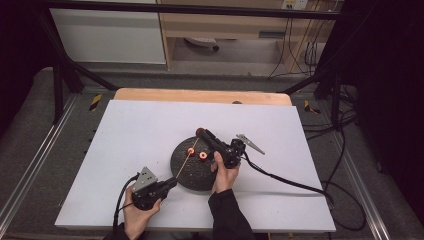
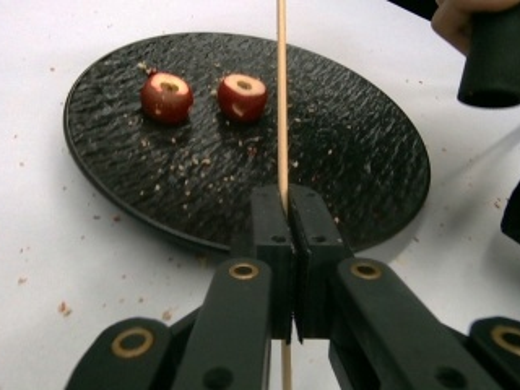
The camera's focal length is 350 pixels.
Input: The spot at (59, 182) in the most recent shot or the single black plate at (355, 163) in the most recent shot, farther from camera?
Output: The single black plate at (355, 163) in the most recent shot.
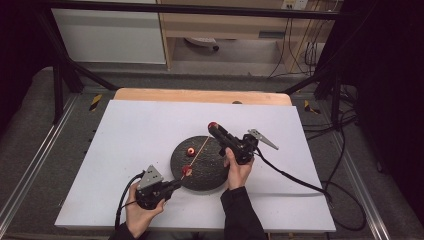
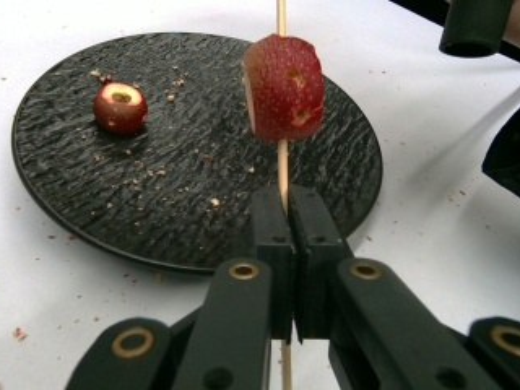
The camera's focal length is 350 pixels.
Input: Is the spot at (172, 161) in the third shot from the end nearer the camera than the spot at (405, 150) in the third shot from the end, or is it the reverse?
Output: The spot at (172, 161) in the third shot from the end.
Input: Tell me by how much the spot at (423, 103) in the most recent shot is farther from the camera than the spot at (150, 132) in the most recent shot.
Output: 4.3 inches.
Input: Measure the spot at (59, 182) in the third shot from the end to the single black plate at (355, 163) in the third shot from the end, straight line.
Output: 6.4 inches.
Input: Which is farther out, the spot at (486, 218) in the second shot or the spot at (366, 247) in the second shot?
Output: The spot at (486, 218) in the second shot.
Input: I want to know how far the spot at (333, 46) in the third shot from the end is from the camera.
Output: 14.3 inches.
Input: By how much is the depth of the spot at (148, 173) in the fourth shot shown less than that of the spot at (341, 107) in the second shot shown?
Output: 2.5 inches.
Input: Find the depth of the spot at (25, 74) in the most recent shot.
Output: 9.4 inches.
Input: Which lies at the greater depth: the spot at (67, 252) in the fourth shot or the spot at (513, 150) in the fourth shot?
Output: The spot at (513, 150) in the fourth shot.
